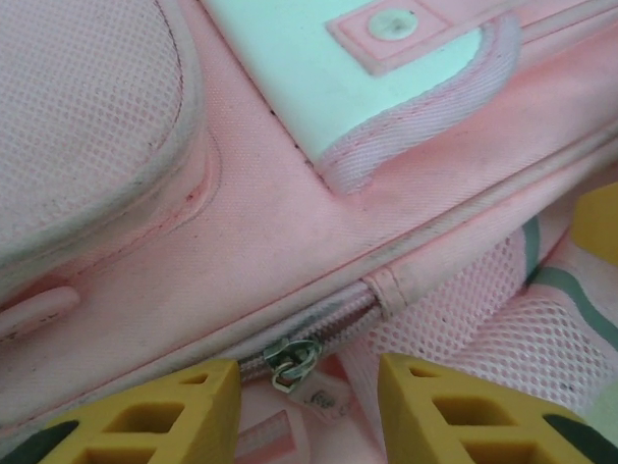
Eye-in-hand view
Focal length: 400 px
**Question:** the depth at pixel (361,396)?
**Answer:** approximately 10.1 cm

**Question:** the depth at pixel (351,308)?
**Answer:** approximately 9.2 cm

**Question:** the depth at pixel (176,417)?
**Answer:** approximately 7.2 cm

**Question:** the depth at pixel (371,387)?
**Answer:** approximately 10.0 cm

**Question:** the depth at pixel (552,259)?
**Answer:** approximately 11.1 cm

